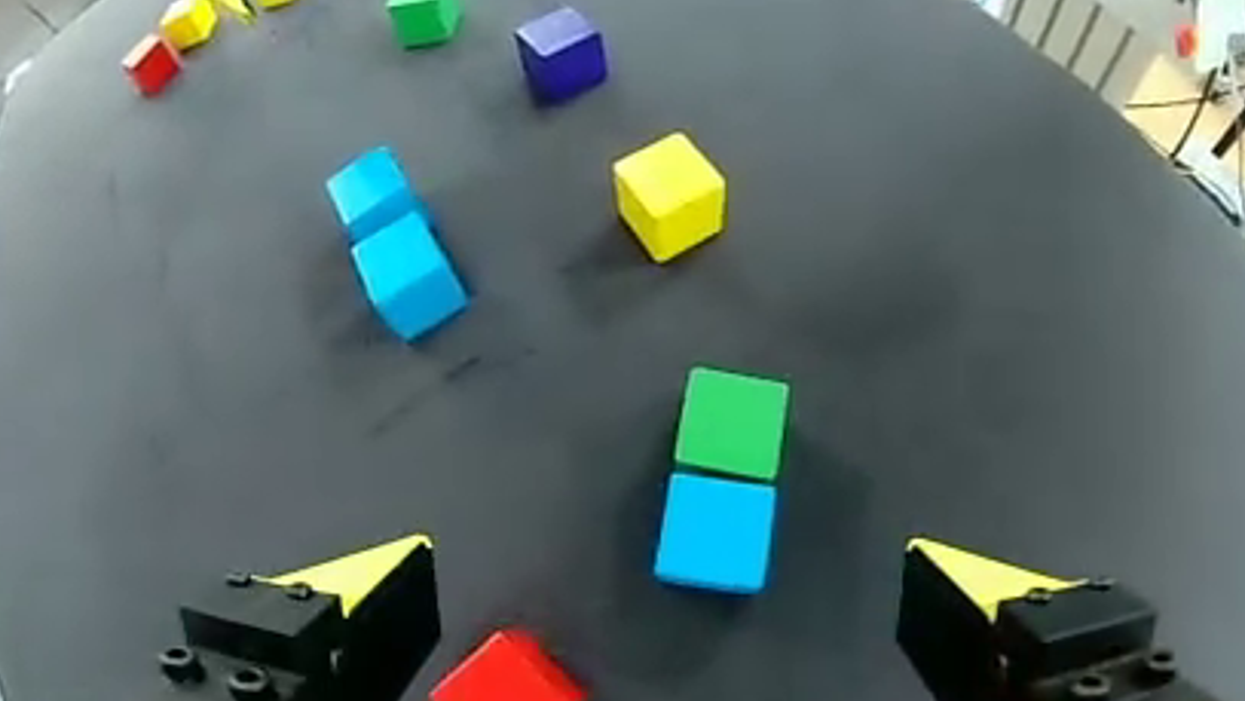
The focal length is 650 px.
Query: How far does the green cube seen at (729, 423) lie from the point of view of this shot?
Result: 0.187 meters
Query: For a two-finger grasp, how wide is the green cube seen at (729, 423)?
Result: 0.031 meters
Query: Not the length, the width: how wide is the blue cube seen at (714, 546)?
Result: 0.030 meters
